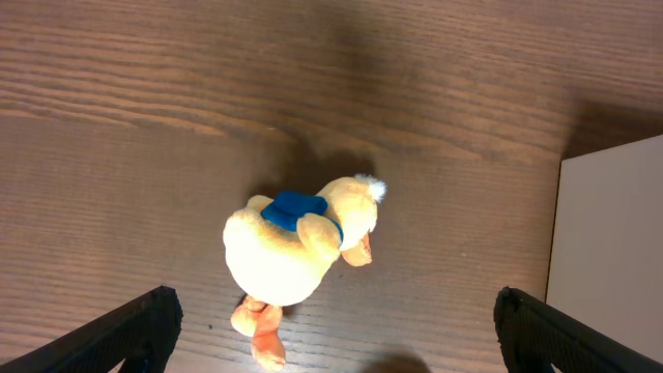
- How far is the spot at pixel (588, 111) to the spot at pixel (388, 85)? Use mm. Roughly is fine. Format: JSON
- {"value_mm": 186}
- From the spot at pixel (177, 41), how far is the spot at pixel (94, 199)? Use mm. Roughly is fine. Format: JSON
- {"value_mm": 150}
- how about the spot at pixel (94, 199), is it farther than 100 mm from the camera
Format: JSON
- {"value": true}
